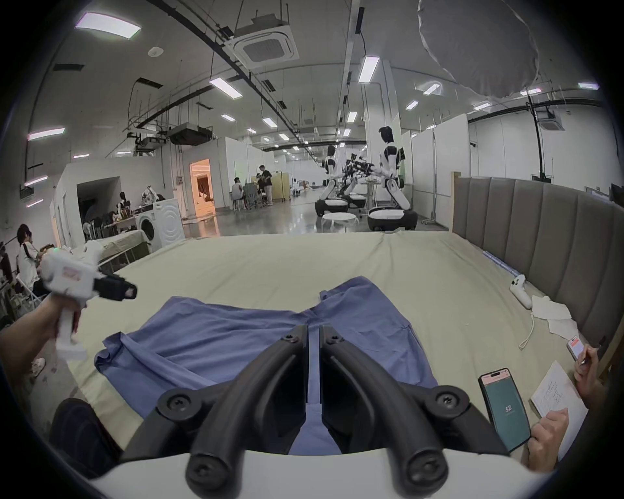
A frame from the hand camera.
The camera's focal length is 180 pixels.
Input: How far away does pixel <189, 217> sit from the point where this was shot?
Output: About 649 centimeters.
Input: Which is further off, pixel <236, 312> or pixel <220, 215>?
Output: Pixel <220, 215>, it's more distant.
Input: Is pixel <344, 134> nearer to the camera than pixel <333, 248>, or the other way round?
Output: Pixel <333, 248> is nearer the lens.
